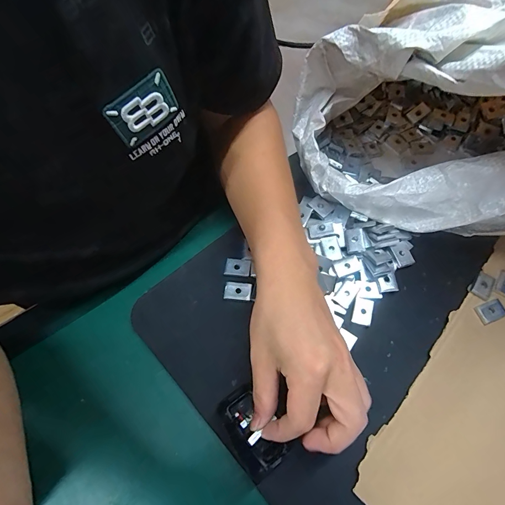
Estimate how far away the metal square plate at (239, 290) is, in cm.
33.8
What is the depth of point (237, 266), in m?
0.346
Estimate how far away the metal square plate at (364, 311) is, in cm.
33.3
